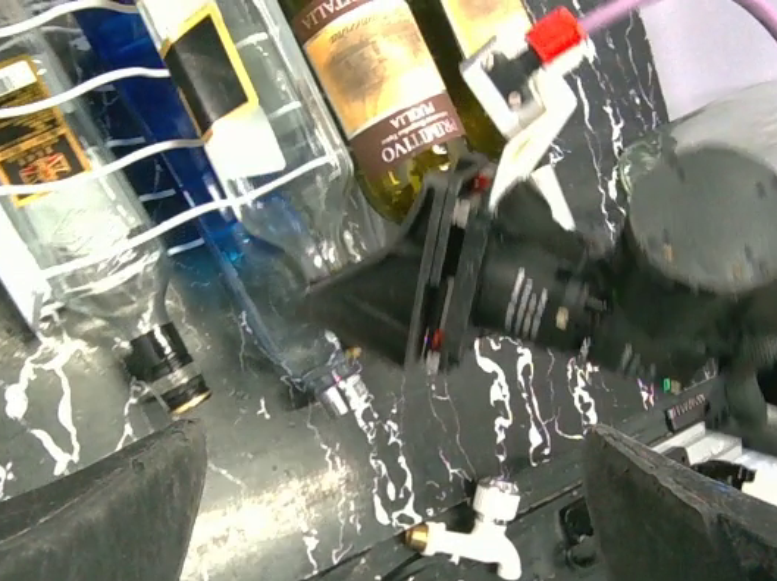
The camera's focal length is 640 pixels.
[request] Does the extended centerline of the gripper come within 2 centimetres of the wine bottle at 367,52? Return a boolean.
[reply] false
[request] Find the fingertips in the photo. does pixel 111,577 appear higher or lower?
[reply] In the photo, pixel 111,577 appears lower than the fingertips.
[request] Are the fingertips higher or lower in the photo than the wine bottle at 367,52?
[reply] The fingertips are lower in the photo.
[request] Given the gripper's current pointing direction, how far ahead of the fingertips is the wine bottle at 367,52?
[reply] Around 27.6 centimetres to go.
